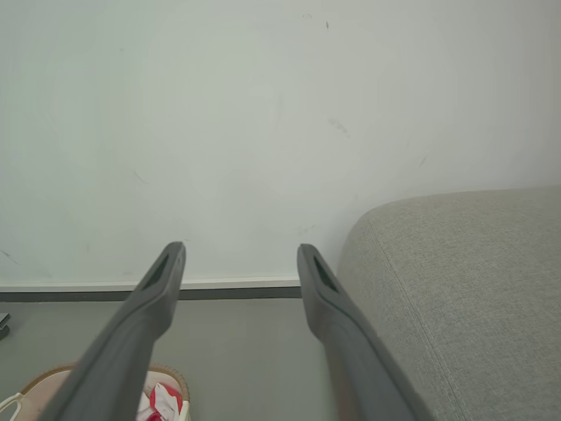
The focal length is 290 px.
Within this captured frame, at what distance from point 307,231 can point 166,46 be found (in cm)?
46.0

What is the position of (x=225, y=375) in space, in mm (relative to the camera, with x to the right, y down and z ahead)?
(-118, 352, 572)

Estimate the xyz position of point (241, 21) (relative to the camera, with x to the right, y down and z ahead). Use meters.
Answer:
(-0.066, -0.311, 0.485)

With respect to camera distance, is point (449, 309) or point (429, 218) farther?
point (429, 218)

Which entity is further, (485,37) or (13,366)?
(13,366)

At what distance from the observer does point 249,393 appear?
0.538 meters

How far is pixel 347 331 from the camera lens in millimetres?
73

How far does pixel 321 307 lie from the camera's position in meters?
0.082

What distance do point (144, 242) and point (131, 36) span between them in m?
0.443

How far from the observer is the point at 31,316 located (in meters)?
0.730

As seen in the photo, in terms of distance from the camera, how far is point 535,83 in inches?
20.93

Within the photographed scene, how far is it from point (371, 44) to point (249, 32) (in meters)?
0.202

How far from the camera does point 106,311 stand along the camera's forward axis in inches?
29.22

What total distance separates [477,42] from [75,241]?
943mm

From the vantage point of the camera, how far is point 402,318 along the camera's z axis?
0.307 meters

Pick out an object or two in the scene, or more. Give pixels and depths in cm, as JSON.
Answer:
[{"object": "basket", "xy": [48, 380], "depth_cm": 41.4}, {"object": "seat", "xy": [503, 280], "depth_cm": 29.2}]

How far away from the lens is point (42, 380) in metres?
0.407
